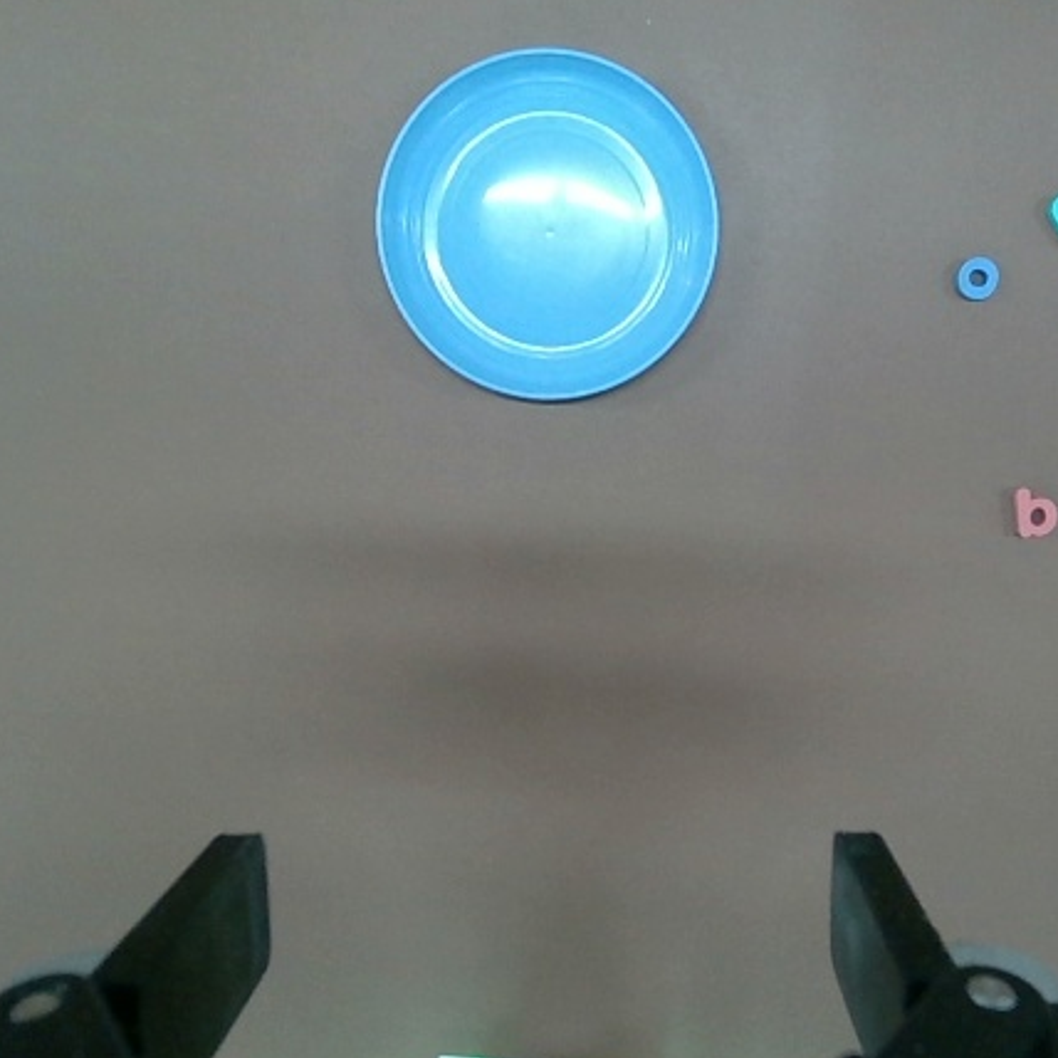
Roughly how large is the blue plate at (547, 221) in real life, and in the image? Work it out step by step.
True size ≈ 19.7 cm
Edges: (547, 50), (547, 399)
Size in pixels = 399 − 50 = 349 px
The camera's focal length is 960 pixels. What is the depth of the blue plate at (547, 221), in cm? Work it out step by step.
Distance from the camera = focal length × true size ÷ size in pixels = 960 × 19.7 ÷ 349 = 54.2 cm
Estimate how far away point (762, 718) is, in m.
0.63
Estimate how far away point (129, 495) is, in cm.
60.2
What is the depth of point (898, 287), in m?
0.58
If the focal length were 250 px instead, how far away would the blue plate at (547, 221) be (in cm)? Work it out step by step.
Distance from the camera = focal length × true size ÷ size in pixels = 250 × 19.7 ÷ 349 = 14.1 cm
